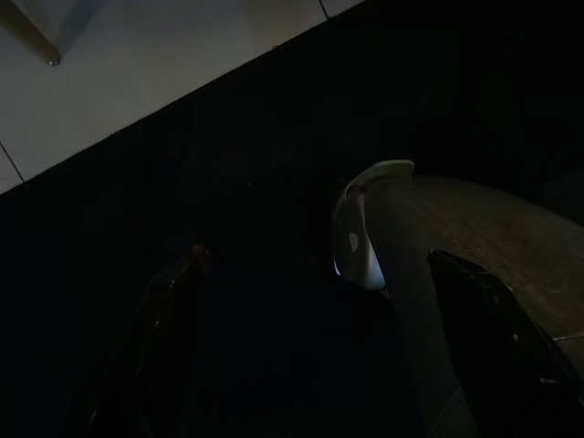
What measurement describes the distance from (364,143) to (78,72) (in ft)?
1.487

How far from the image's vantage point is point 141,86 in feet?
1.827

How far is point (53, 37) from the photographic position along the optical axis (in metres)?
0.539

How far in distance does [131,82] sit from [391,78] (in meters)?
0.397

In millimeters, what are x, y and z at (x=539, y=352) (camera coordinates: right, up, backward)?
(46, -25, -67)

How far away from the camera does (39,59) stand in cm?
55.0

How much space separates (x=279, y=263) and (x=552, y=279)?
471mm

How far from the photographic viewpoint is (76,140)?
568 mm

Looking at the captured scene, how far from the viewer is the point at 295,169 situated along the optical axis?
564 millimetres

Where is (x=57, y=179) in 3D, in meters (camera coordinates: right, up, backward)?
(-0.370, 0.063, -0.565)

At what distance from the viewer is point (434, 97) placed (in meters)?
0.550

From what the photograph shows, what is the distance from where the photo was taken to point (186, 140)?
21.95 inches

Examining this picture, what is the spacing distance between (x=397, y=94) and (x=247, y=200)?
0.913 feet

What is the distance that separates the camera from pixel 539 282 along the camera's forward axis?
10.7 cm

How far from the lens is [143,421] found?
7.0 centimetres

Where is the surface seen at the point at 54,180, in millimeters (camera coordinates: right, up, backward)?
(-374, 61, -565)

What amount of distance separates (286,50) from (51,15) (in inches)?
14.04

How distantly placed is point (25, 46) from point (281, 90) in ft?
1.124
